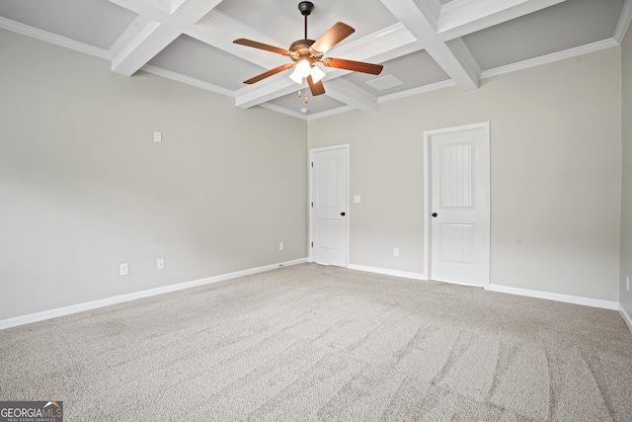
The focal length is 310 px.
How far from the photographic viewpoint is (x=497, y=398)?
1.71m

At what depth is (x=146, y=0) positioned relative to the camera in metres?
2.24

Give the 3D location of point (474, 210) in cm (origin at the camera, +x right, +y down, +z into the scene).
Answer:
(201, -1, 391)

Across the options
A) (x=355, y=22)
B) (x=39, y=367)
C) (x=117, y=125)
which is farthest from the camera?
(x=117, y=125)

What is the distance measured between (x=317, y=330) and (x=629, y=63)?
3580 millimetres

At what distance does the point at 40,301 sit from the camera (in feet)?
9.41

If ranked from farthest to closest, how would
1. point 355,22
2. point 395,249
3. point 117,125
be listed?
point 395,249 → point 117,125 → point 355,22

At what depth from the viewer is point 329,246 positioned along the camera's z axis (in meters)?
5.37

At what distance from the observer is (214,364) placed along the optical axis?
6.86 feet

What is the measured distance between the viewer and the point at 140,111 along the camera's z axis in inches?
137

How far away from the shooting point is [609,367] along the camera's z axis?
6.68ft

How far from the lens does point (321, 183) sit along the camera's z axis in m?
5.48

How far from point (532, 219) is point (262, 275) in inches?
139

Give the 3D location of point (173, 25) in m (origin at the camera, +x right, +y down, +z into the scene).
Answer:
(-1.16, -1.51, 2.50)

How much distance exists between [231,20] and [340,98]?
5.90 feet

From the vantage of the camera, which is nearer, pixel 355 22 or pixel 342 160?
pixel 355 22

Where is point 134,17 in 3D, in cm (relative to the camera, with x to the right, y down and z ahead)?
(-156, -167, 265)

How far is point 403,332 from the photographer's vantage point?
2584mm

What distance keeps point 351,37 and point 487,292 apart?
3243 millimetres

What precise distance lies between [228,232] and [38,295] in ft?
6.85

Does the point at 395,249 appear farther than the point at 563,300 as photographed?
Yes

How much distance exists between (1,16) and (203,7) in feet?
6.01
